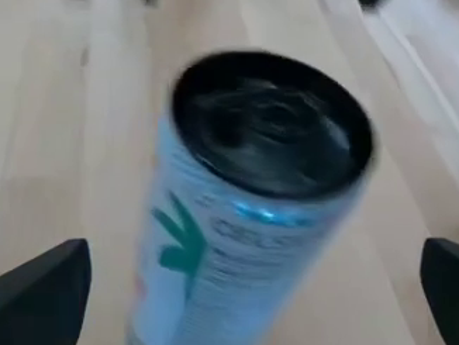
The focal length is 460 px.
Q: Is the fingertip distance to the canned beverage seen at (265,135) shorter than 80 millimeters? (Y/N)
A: Y
